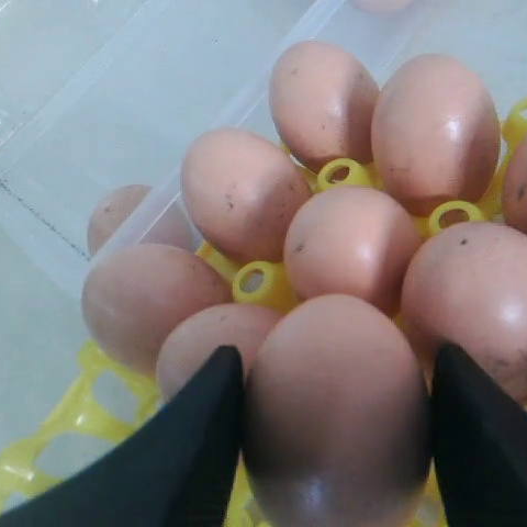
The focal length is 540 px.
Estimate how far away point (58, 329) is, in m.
0.27
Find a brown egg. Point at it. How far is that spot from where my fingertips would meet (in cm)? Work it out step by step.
Where the fingertips would meet: pixel (339, 384), depth ~ 12.0 cm
Brown egg: pixel (337, 455), depth ~ 9.3 cm
Ahead = object depth - fingertip depth = 9.3 - 12.0 = -2.7 cm
Right of the fingertips ~ 0.0 cm
Down from the fingertips ~ 0.5 cm
Straight-line distance = sqrt(ahead**2 + right**2 + down**2) = sqrt((-2.7)**2 + 0.0**2 + 0.5**2) = 2.7 cm
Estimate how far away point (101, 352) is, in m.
0.19
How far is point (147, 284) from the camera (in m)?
0.17
